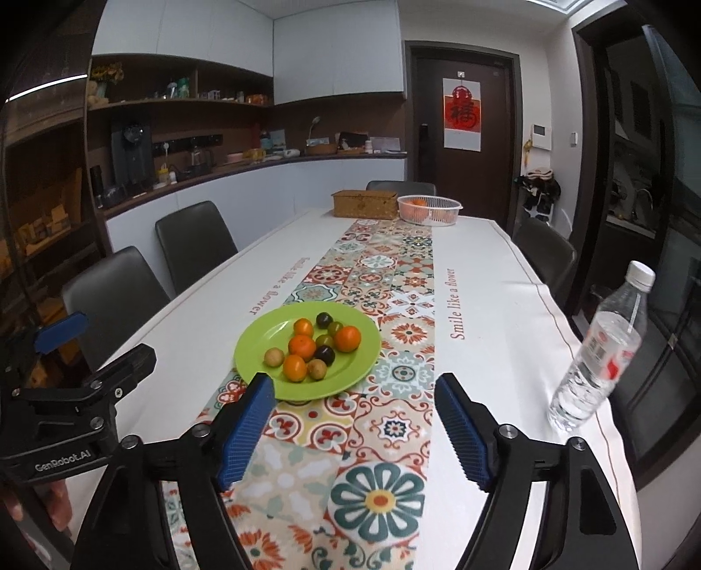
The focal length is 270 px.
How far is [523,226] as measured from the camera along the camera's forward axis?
77.7cm

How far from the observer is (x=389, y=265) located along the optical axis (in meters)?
0.660

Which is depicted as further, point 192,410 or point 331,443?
point 192,410

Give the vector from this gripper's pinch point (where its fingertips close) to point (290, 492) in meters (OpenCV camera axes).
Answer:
(-0.066, 0.156, 0.090)

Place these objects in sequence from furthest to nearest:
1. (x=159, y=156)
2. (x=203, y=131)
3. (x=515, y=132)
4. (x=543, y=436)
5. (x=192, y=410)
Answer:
(x=515, y=132)
(x=203, y=131)
(x=159, y=156)
(x=192, y=410)
(x=543, y=436)

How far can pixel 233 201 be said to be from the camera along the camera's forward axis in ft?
4.487

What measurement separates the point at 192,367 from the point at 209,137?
1.871 m

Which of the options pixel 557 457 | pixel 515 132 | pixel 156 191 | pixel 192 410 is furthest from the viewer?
pixel 515 132

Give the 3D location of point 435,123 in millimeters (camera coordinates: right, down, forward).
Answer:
(697, -1542, 1897)

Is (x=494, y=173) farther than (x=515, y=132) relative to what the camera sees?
Yes

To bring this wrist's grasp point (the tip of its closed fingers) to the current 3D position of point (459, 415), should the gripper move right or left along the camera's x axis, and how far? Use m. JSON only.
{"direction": "right", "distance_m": 0.039}

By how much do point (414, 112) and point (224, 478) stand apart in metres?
2.447

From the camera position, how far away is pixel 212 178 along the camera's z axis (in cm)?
117.5

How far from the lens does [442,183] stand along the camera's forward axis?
2170 mm

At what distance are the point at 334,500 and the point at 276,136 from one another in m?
2.616

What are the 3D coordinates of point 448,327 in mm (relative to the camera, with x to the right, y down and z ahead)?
(162, 43, 446)

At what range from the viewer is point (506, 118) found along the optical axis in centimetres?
167.2

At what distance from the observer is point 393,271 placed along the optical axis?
0.632m

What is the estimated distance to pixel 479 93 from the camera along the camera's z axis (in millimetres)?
1623

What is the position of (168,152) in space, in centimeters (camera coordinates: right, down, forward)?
(-114.0, -91.2, 116.9)

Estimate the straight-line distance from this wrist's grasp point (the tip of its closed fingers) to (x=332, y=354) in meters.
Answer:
0.242

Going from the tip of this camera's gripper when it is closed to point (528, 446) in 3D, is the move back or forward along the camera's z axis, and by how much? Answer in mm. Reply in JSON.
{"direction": "back", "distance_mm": 64}

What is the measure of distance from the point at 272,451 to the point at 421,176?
2416mm

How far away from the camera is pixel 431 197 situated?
111.0 cm

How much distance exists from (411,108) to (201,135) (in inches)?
63.24

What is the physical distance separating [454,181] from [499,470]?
249.8 cm
